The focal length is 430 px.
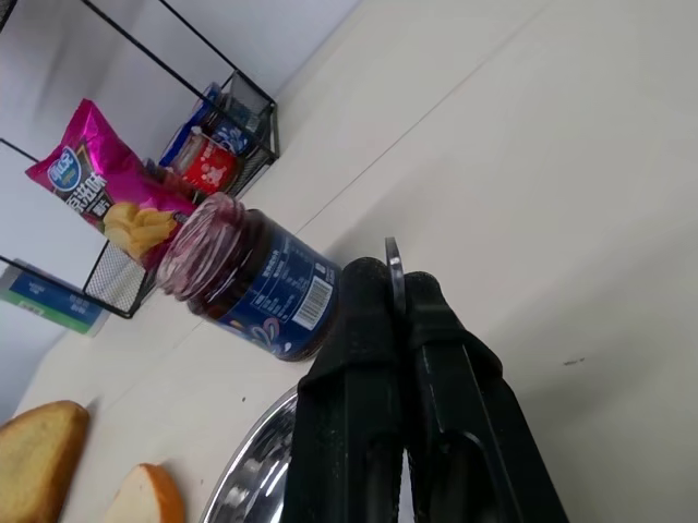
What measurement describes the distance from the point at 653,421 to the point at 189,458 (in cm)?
24.6

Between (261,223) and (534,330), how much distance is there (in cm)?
11.9

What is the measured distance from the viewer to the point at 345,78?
1.440 feet

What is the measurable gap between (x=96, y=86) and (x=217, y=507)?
0.603 metres

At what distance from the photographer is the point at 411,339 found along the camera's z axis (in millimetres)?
72

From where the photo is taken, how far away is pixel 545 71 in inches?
8.56

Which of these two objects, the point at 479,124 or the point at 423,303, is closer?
the point at 423,303

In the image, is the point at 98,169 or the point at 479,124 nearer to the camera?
the point at 479,124

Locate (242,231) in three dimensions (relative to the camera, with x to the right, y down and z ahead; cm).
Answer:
(-4.4, -1.3, 18.8)

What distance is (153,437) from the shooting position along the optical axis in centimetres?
31.5

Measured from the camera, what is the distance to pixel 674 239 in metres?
0.131

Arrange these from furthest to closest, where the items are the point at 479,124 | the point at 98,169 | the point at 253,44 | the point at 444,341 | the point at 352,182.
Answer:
the point at 253,44 → the point at 98,169 → the point at 352,182 → the point at 479,124 → the point at 444,341

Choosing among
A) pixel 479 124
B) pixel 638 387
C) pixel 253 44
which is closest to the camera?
pixel 638 387

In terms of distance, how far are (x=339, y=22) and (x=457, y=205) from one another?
460mm

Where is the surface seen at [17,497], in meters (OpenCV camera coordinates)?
(-0.274, 0.198, 0.360)

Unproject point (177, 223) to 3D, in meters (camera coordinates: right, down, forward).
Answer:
(-0.204, -0.047, 0.526)

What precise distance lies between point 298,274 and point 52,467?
341 mm

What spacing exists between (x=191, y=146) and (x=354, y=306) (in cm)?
46.3

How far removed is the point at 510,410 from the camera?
0.206ft

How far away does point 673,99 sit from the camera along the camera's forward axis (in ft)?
0.521

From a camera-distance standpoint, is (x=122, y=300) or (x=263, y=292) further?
(x=122, y=300)

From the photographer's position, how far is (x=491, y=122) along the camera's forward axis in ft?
0.740

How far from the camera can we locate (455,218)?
20.8cm
